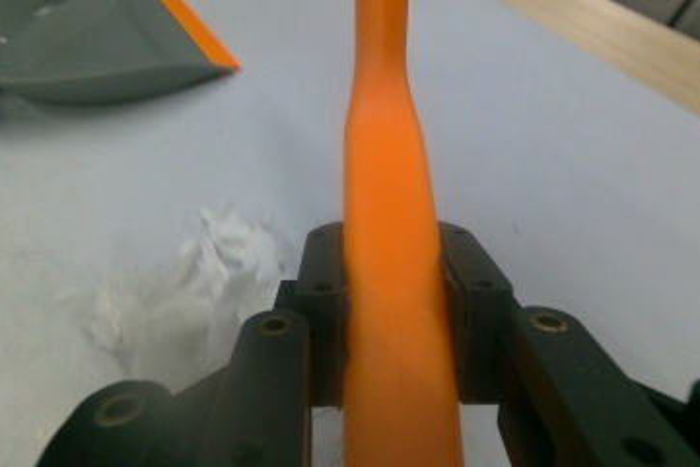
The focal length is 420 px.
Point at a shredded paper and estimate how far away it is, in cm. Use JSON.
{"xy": [199, 283], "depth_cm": 18.5}
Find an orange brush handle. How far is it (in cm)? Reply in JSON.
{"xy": [393, 242], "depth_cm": 8.9}
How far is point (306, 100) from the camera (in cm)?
25.1
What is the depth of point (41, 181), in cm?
22.4
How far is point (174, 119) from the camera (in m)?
0.247
